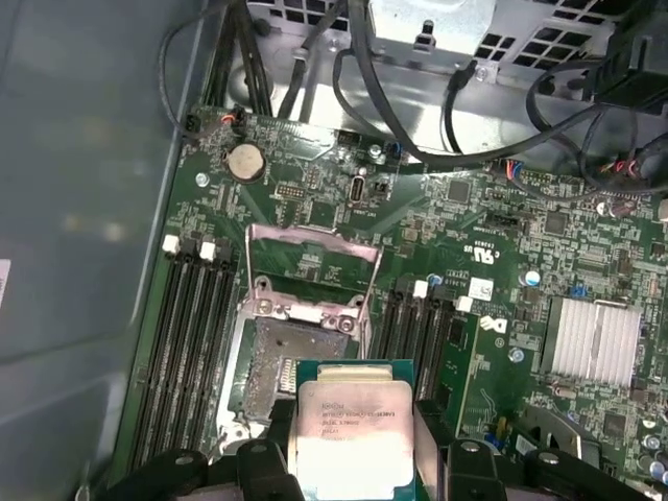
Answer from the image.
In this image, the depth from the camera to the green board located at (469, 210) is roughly 24 cm.
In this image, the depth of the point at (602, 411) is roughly 23 cm.
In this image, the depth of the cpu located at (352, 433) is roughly 15 cm.
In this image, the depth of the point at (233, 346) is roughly 23 cm.
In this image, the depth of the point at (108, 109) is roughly 17 cm.
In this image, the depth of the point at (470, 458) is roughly 10 cm.
